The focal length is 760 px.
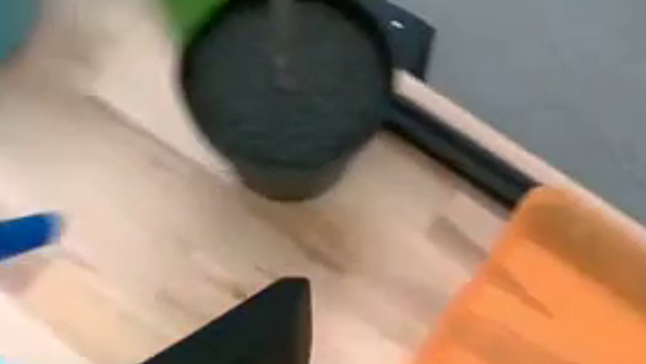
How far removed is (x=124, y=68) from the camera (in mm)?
534

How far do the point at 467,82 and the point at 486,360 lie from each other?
1136mm

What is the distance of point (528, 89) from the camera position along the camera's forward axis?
60.38 inches

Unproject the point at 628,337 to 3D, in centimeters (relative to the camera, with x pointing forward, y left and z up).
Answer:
(46.6, -19.6, -10.0)

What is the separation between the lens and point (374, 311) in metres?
0.472

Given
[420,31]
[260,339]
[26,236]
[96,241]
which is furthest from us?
[420,31]

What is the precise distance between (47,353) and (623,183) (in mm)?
1256

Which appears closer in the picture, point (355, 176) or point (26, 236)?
point (26, 236)

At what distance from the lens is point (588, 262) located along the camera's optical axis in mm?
466

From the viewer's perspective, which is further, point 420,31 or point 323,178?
point 420,31

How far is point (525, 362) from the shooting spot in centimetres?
45.9

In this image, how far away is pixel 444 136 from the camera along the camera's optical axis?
1.644 ft

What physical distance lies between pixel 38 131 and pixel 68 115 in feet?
0.069

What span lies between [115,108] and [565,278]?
0.317 metres

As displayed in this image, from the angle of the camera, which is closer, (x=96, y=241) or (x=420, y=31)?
(x=96, y=241)

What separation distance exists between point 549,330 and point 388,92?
0.604 ft

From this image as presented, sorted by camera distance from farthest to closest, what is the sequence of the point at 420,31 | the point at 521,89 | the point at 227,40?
1. the point at 521,89
2. the point at 420,31
3. the point at 227,40

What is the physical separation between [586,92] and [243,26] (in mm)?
1248

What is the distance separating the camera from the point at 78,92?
0.525 m

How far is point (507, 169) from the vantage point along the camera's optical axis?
495 millimetres

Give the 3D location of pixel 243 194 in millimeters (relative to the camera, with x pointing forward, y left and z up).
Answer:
(500, 50, -8)

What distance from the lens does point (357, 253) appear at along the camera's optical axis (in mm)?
487

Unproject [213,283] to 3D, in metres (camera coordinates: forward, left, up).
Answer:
(0.477, 0.066, -0.062)
